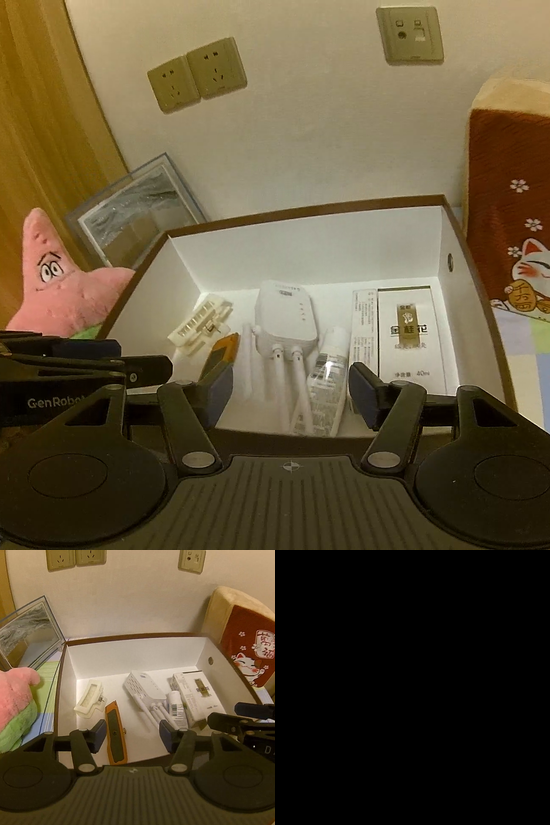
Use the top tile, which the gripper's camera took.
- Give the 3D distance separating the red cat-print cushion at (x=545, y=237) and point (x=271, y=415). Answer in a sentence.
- That's roughly 0.318 m.
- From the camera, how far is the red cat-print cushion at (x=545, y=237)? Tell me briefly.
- 0.213 m, roughly.
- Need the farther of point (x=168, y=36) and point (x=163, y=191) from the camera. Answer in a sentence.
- Point (x=163, y=191) is deeper.
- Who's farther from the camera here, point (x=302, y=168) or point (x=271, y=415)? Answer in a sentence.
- Point (x=302, y=168) is further away.
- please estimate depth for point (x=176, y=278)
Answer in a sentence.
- I'd say 0.408 m.
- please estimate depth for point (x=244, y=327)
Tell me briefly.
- Approximately 0.385 m.
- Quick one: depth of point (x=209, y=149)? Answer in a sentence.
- Point (x=209, y=149) sits about 0.520 m away.
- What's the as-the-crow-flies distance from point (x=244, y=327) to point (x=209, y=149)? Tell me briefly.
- Looks like 0.325 m.
